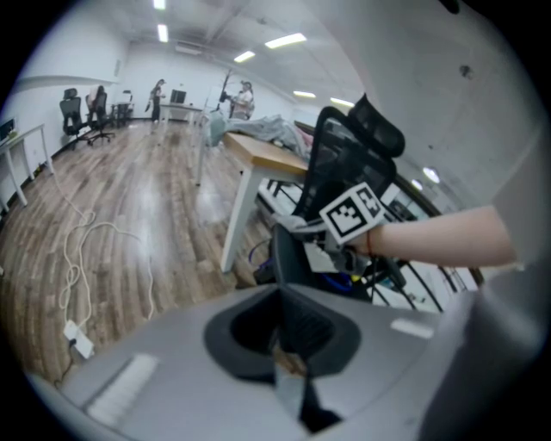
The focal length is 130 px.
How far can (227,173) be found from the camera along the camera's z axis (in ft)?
6.019

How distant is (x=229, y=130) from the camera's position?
487mm

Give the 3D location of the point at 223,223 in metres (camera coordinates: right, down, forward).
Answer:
(-0.463, 0.023, 1.101)

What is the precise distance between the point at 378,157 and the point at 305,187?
40.6 centimetres

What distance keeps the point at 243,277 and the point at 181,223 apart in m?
0.657

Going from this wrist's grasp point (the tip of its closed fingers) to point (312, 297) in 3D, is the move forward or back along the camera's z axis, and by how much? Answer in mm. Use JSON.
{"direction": "back", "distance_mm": 29}

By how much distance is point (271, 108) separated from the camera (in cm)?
415.6

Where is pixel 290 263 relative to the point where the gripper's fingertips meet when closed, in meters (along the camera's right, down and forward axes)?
(0.024, 0.037, 0.153)

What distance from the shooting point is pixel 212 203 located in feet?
4.021

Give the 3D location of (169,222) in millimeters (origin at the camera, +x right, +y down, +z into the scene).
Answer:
(-845, 14, 859)

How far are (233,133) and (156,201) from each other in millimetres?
1017

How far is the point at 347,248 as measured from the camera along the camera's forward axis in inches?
8.80

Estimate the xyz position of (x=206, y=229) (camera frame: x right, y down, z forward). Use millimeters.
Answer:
(-563, 71, 976)

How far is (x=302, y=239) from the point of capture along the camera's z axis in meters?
0.294

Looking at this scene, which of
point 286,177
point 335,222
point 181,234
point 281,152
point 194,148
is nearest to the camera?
point 335,222

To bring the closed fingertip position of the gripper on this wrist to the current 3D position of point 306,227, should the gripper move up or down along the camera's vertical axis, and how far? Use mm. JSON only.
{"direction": "up", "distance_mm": 37}

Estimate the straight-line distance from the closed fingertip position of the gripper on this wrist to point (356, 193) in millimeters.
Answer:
166

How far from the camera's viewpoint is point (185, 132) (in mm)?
2750

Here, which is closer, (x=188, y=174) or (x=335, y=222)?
(x=335, y=222)

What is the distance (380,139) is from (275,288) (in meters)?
0.715

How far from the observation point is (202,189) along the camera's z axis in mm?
1318

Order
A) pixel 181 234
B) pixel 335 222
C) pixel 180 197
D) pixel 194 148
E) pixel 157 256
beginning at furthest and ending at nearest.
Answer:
1. pixel 194 148
2. pixel 180 197
3. pixel 181 234
4. pixel 157 256
5. pixel 335 222

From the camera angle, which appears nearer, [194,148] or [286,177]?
[286,177]

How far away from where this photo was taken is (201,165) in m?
1.211

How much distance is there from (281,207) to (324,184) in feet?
3.371

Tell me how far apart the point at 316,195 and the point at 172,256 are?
0.927 meters

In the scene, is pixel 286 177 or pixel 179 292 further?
pixel 179 292
